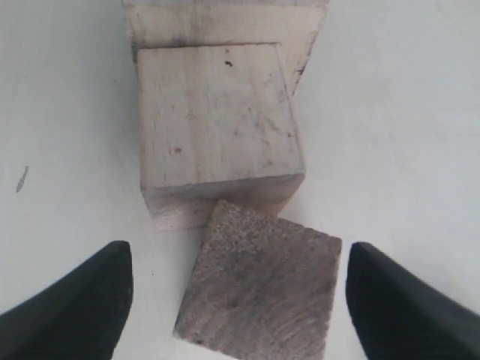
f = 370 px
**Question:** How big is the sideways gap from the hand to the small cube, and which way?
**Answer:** 0.7cm to the right

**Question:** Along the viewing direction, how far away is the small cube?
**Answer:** 12.1cm

